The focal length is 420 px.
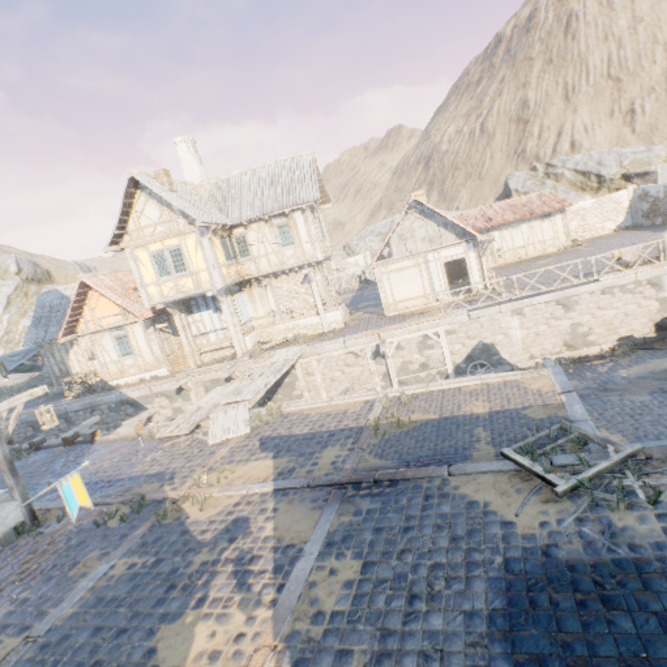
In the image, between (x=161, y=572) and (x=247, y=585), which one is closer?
(x=247, y=585)

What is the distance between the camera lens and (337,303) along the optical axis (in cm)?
2375

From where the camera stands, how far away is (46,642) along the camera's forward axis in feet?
22.3

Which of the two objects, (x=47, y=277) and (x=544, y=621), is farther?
(x=47, y=277)

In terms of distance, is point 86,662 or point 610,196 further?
point 610,196

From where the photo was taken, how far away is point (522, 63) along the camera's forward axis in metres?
71.2

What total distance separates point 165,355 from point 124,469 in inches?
499

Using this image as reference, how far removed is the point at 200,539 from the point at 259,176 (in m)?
20.1

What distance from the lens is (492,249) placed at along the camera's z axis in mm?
30223

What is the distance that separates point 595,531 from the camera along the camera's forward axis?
5.53 m

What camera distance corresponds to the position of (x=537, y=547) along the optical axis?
18.3 ft

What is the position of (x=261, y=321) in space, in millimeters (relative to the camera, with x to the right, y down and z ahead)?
(-4103, -756, 24688)

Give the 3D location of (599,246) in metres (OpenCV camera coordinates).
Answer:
(18.17, -5.99, 26.93)

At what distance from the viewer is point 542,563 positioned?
17.5 feet

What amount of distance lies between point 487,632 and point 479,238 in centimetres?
1893

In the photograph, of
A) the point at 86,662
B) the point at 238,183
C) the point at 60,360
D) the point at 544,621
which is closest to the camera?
the point at 544,621

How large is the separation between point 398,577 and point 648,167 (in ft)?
125

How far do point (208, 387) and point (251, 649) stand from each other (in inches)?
684

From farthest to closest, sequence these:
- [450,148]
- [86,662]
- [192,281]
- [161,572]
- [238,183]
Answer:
[450,148] > [238,183] > [192,281] > [161,572] > [86,662]

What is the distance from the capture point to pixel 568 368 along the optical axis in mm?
18002

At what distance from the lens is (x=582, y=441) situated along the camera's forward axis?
7.29 metres

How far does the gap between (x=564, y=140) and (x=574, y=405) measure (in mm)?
59184

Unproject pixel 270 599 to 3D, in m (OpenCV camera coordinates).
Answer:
(-0.86, 3.74, 6.20)
